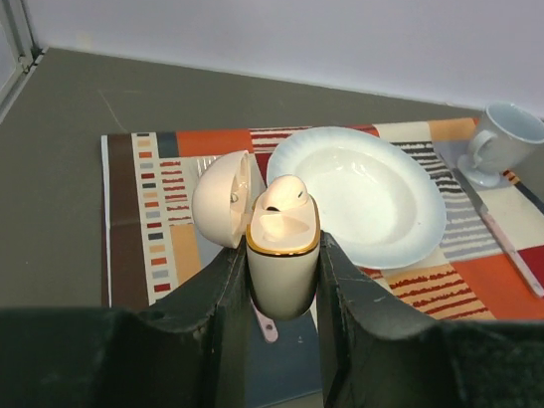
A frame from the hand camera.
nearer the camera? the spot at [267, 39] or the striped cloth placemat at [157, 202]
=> the striped cloth placemat at [157, 202]
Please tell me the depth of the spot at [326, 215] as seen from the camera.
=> 436 mm
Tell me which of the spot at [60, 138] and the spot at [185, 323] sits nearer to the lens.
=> the spot at [185, 323]
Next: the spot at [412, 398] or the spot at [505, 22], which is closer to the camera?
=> the spot at [412, 398]
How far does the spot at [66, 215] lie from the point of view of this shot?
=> 389 mm
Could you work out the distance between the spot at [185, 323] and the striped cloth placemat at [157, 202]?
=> 365 mm
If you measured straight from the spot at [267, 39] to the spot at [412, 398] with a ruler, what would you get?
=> 625 mm
